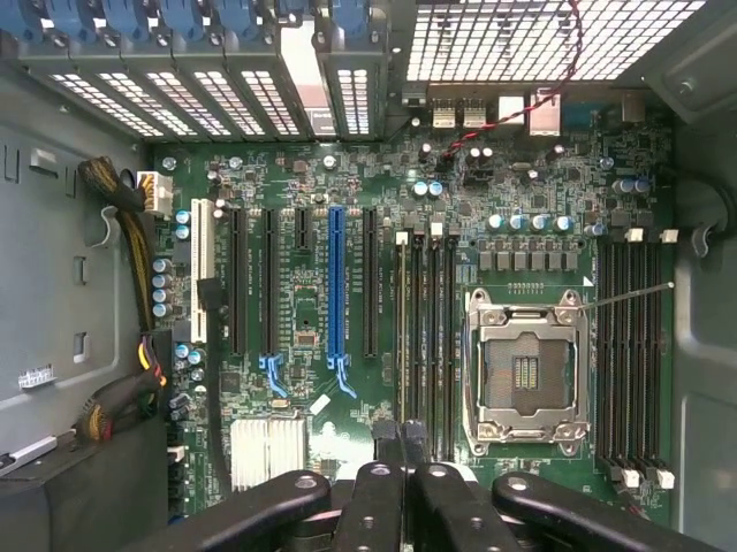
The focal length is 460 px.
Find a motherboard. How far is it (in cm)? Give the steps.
Pixel: (405, 281)
Endpoints: (158, 309), (671, 313)
Apparent span = sqrt((671 - 158)^2 + (313 - 309)^2) = 513 px
Physical span: about 31.5 cm
Distance = focal length * physical span / apparent span = 460 * 31.5 / 513 = 28.2 cm
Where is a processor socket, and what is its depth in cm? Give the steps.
Pixel: (525, 351)
Endpoints: (526, 305), (526, 442)
Apparent span = 442 - 305 = 137 px
Physical span: about 8.3 cm
Distance = focal length * physical span / apparent span = 460 * 8.3 / 137 = 27.9 cm
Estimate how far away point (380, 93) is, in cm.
21.4
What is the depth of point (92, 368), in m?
0.23
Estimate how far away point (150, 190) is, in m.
0.26
